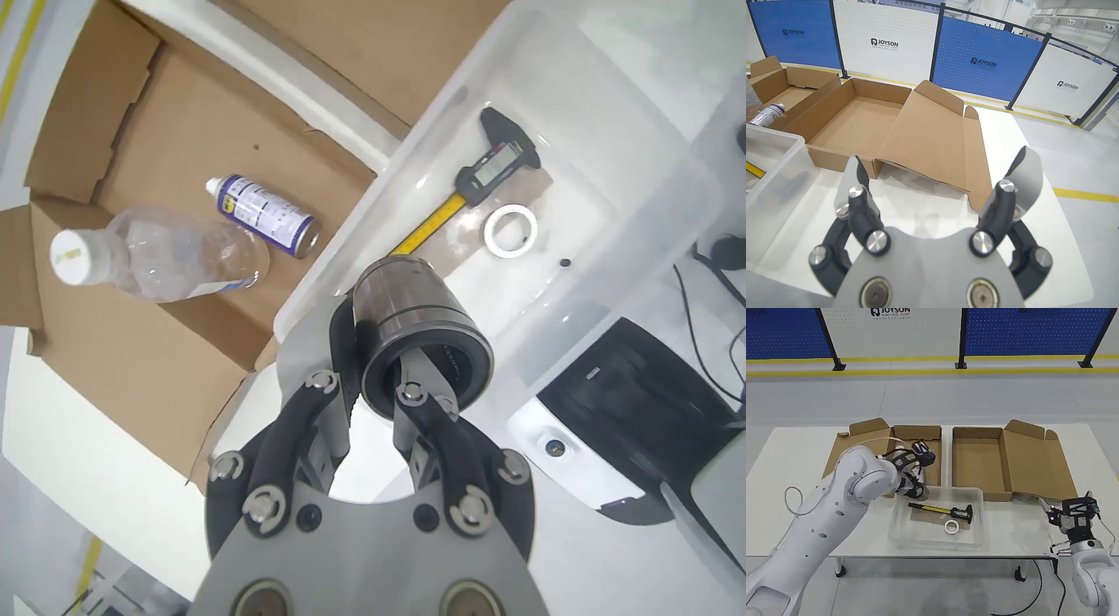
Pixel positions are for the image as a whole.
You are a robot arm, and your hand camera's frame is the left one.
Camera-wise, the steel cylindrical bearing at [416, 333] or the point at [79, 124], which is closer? the steel cylindrical bearing at [416, 333]
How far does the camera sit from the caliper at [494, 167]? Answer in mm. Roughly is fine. ~247 millimeters
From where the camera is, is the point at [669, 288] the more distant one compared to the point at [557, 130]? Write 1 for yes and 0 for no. 1
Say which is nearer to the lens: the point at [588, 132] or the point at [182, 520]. the point at [588, 132]
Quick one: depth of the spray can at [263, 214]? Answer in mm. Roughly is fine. ~255 millimeters
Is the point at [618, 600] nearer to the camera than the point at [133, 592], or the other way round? the point at [618, 600]
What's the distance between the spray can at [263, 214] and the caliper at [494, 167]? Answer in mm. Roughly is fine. ~216 millimeters
